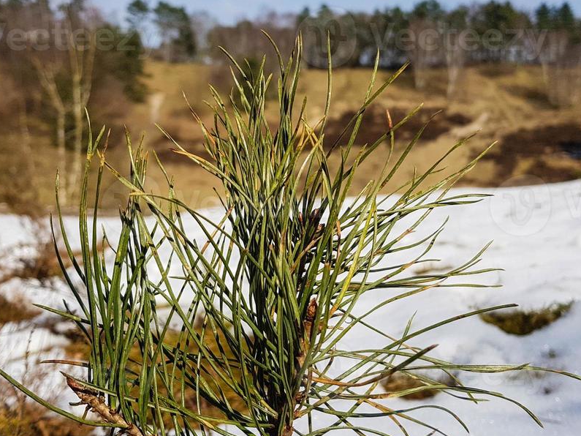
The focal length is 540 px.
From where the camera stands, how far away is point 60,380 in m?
2.78

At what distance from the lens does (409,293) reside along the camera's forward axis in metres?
0.83

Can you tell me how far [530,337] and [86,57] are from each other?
21279 millimetres

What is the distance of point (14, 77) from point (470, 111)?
26.4 meters

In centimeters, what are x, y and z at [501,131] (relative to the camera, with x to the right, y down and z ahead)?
(1275, -521, 3188)

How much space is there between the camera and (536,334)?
2.61 meters

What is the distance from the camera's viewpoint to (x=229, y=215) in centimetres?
87

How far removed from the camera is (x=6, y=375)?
2.15 ft

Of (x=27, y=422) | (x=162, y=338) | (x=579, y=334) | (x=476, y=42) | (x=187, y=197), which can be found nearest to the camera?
(x=162, y=338)

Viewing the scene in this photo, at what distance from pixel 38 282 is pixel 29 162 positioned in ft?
61.3

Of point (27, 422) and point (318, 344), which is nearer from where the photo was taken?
point (318, 344)

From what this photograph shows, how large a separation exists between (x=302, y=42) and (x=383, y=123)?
31.3 metres

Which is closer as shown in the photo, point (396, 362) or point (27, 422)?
point (27, 422)

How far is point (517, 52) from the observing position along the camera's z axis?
46043 mm

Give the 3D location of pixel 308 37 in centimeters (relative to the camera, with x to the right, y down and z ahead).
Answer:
(153, -1453, 4364)

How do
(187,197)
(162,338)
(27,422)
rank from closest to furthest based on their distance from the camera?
1. (162,338)
2. (27,422)
3. (187,197)

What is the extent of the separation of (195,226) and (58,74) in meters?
19.1

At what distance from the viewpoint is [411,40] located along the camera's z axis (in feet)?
134

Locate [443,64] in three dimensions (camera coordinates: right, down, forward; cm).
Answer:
(1306, -1297, 4522)

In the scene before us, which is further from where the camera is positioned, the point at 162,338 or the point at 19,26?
the point at 19,26

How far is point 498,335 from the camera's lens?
2.69 meters

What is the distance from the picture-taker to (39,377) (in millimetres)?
2287

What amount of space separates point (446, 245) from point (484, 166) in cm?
2463
